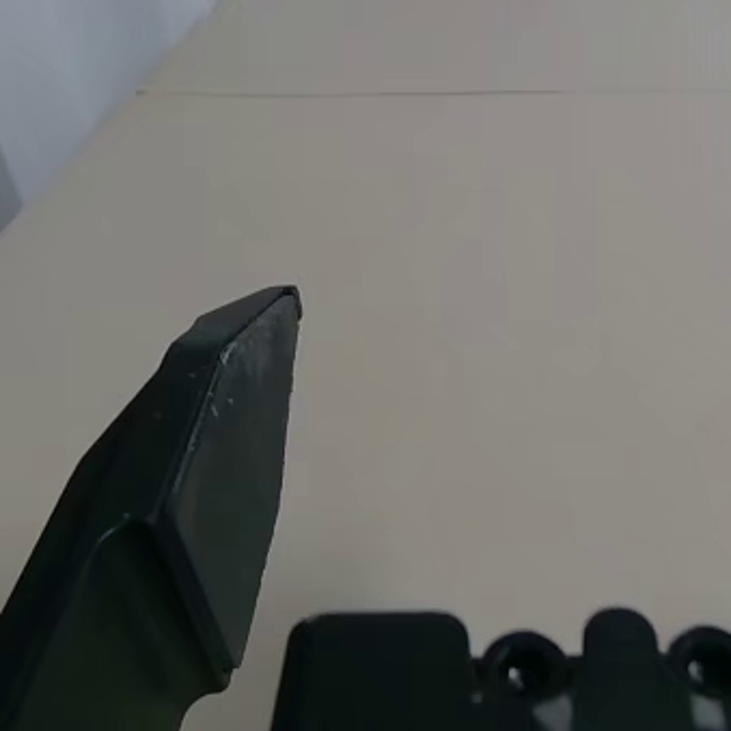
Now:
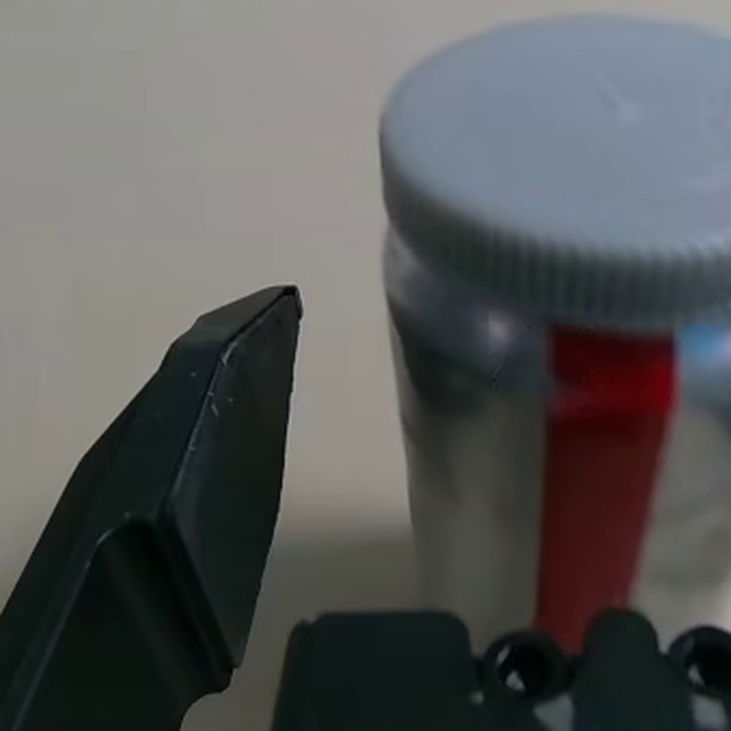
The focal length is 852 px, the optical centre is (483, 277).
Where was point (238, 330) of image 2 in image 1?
on the gripper
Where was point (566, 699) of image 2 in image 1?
on the gripper
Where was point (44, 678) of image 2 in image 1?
on the gripper
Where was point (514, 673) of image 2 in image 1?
on the gripper
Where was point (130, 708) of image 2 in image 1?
on the gripper
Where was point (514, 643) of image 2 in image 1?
on the gripper
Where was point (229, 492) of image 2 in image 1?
on the gripper
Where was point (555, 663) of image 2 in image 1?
on the gripper
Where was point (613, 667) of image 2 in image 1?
on the gripper
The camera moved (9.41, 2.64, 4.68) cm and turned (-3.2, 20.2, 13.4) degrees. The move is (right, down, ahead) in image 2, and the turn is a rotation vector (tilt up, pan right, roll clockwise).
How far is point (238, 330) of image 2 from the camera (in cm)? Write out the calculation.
Same point in image 1: it moves with the camera, so can't triangulate
Depth ~ 10.5 cm
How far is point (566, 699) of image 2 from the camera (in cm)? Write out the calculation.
Same point in image 1: it moves with the camera, so can't triangulate
Depth ~ 6.0 cm
